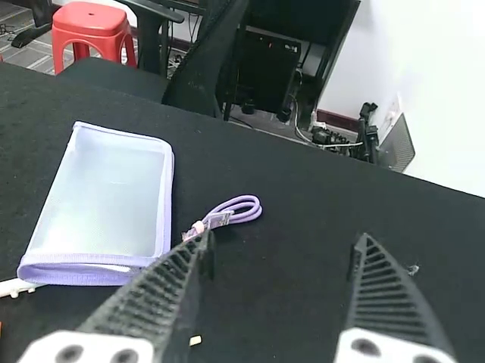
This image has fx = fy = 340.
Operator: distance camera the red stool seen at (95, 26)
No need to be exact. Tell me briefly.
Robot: The range from the camera to the red stool seen at (95, 26) is 164 centimeters.
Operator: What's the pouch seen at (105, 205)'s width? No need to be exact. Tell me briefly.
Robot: The pouch seen at (105, 205) is approximately 14 centimeters in width.
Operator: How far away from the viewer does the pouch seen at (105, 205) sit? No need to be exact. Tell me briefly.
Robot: The camera sees the pouch seen at (105, 205) at a depth of 38 centimeters.
